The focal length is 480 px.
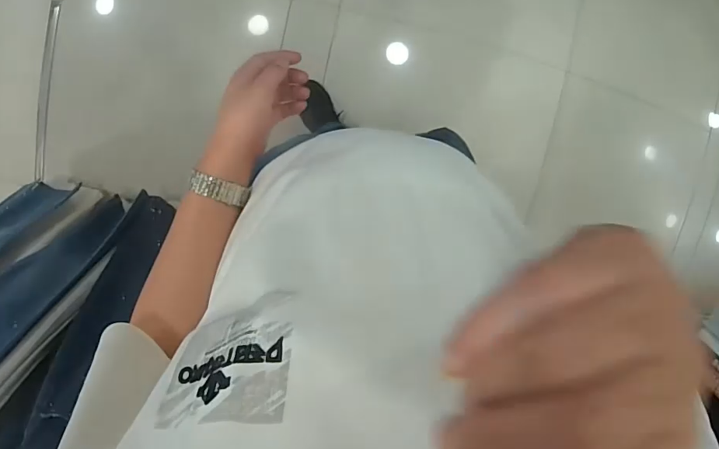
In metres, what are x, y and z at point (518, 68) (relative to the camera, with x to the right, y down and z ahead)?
(0.521, -0.491, 1.411)

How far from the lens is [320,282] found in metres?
0.284

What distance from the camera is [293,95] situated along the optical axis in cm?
51.8

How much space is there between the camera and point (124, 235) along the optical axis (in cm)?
108.8

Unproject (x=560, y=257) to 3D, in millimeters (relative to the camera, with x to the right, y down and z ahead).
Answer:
(57, 10, 127)

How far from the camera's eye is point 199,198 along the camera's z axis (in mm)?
445

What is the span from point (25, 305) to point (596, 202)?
1.676 metres

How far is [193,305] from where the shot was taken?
16.09 inches

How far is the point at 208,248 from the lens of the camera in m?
0.439

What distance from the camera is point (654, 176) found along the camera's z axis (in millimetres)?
1579

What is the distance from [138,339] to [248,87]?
0.277 meters

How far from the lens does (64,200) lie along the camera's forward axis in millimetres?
1224

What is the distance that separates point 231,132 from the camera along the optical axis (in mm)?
458

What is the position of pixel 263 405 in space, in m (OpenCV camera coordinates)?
(-0.046, 0.090, 0.220)
